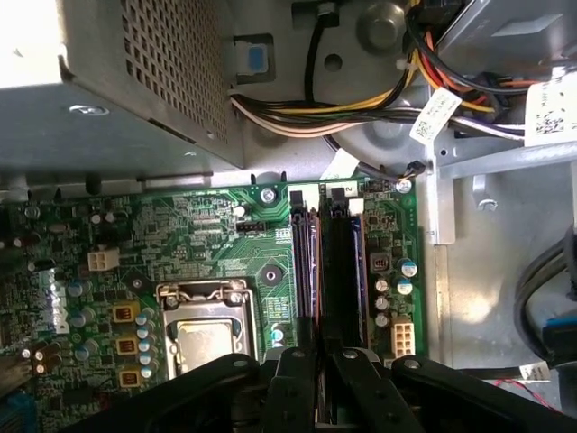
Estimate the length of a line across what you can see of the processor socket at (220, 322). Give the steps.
Actual span ≈ 4.9 cm
Endpoints: (165, 331), (254, 318)
Span in the image = √((254 − 165)² + (331 − 318)²) = 90 px
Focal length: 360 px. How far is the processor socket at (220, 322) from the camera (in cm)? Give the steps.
Distance = focal length × actual span ÷ span in the image = 360 × 4.9 ÷ 90 = 19.6 cm
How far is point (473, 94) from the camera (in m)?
0.166
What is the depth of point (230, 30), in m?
0.190
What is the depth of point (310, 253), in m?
0.182
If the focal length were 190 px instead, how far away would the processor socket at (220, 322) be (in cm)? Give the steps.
Distance = focal length × actual span ÷ span in the image = 190 × 4.9 ÷ 90 = 10.3 cm
